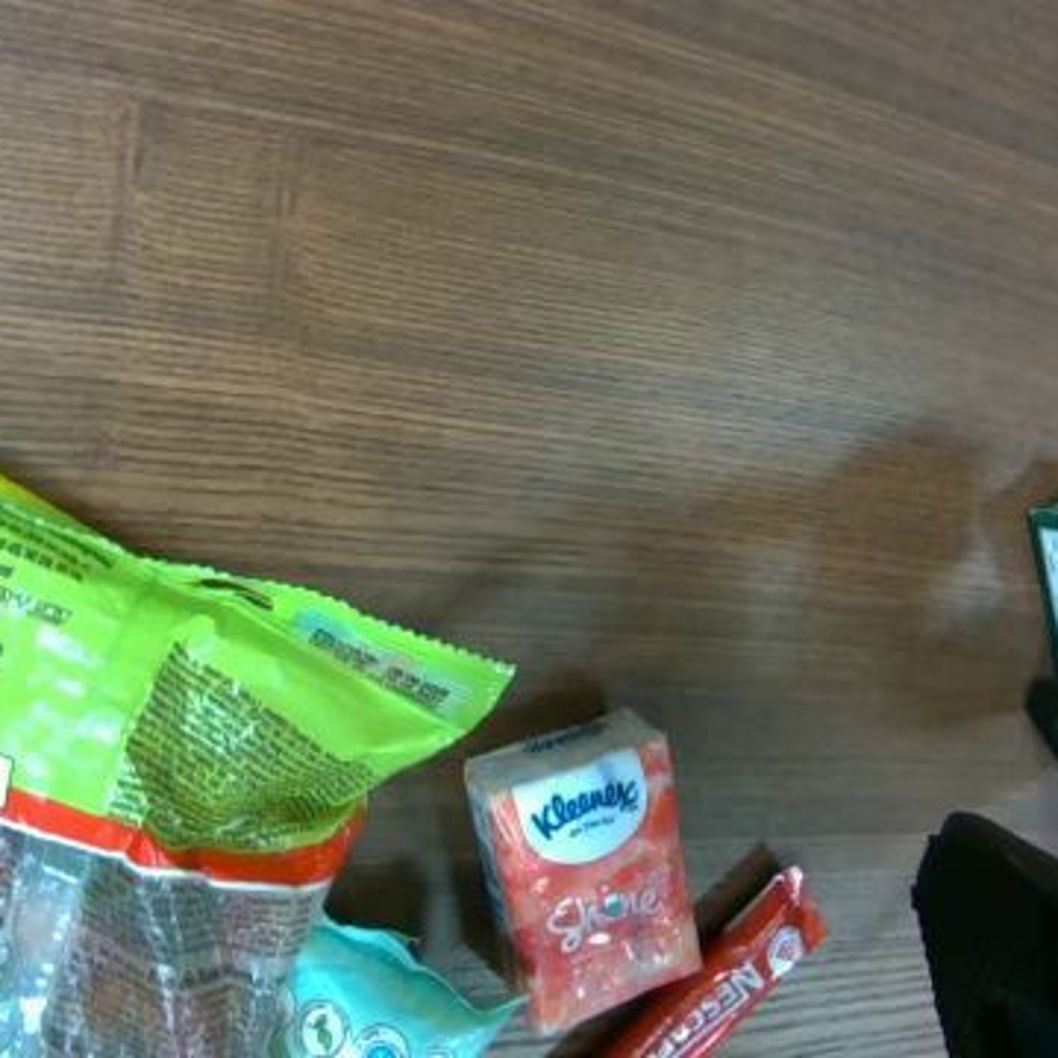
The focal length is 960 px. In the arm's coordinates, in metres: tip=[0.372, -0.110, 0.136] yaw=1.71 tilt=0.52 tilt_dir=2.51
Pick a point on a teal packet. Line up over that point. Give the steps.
Teal packet: pixel (374, 1009)
Where the gripper would land: (251, 648)
Offset right in the image ≈ 0.031 m
Offset up in the image ≈ -0.095 m
Image right, in the arm's axes = (cos(yaw), sin(yaw)) = (cos(1.71), sin(1.71)) = (-0.139, 0.990)
Image up, in the arm's axes = (-sin(yaw), cos(yaw)) = (-0.990, -0.139)
Move = offset right × image right + offset up × image up = 0.031 × (-0.139, 0.990) + (-0.095) × (-0.990, -0.139) = (0.090, 0.044) m
New position = tip + move = (0.372, -0.110) + (0.090, 0.044) = (0.462, -0.066) m
Distance to move = √(0.090² + 0.044²) = 0.100 m
Lined up before the move (within 0.02 m)? 0.100 ≥ 0.02, so no
